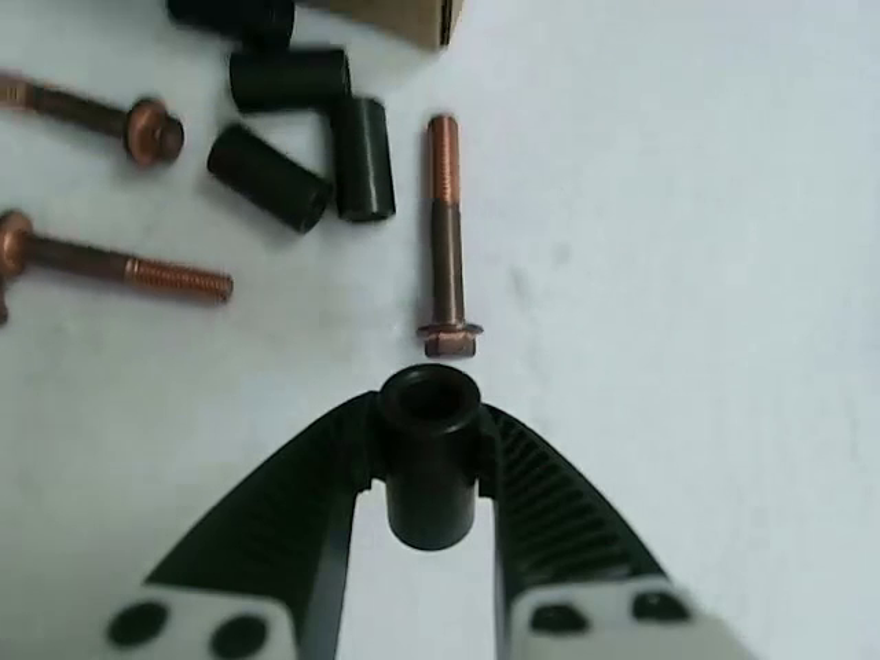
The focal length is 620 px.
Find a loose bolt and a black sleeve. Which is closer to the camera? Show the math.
Loose bolt: at (443, 228), depth ~ 19.1 cm
Black sleeve: at (431, 462), depth ~ 11.6 cm
Comparison: 11.6 < 19.1
Closer: black sleeve
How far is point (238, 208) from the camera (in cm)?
19.8
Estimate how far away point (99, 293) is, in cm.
19.6
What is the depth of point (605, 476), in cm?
19.5
